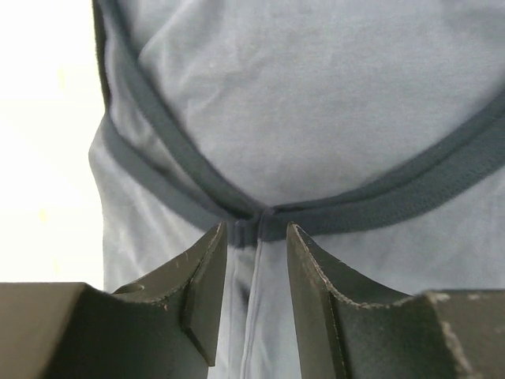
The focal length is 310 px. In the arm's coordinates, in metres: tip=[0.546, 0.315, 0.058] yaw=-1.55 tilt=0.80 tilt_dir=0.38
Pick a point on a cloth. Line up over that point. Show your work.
Cloth: at (316, 95)
Going straight down, the gripper lands at: (275, 218)
Gap right in the picture ≈ 0.021 m
Gap up in the picture ≈ 0.067 m
Picture right, in the arm's axes = (cos(yaw), sin(yaw)) = (cos(-1.55), sin(-1.55)) = (0.021, -1.000)
Picture up, in the arm's axes = (-sin(yaw), cos(yaw)) = (1.000, 0.021)
Move = gap right * picture right + gap up * picture up = 0.021 * (0.021, -1.000) + 0.067 * (1.000, 0.021) = (0.067, -0.020) m
Goal = tip + move = (0.546, 0.315) + (0.067, -0.020) = (0.613, 0.295) m
Distance to move = sqrt(0.067^2 + (-0.020)^2) = 0.070 m
Lined up to begin with (within 0.02 m)? 0.070 >= 0.02, so no
